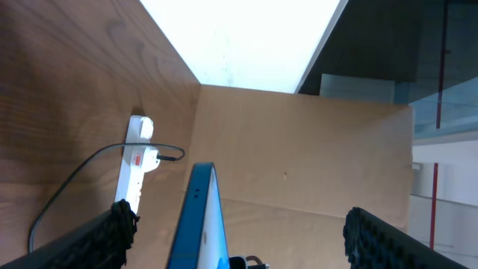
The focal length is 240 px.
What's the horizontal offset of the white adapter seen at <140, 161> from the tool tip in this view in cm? left 18.8 cm
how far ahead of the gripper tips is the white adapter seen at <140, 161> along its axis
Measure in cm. 31.0 cm
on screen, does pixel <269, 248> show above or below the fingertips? below
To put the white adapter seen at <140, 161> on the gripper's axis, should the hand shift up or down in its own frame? down
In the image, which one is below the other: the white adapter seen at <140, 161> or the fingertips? the fingertips
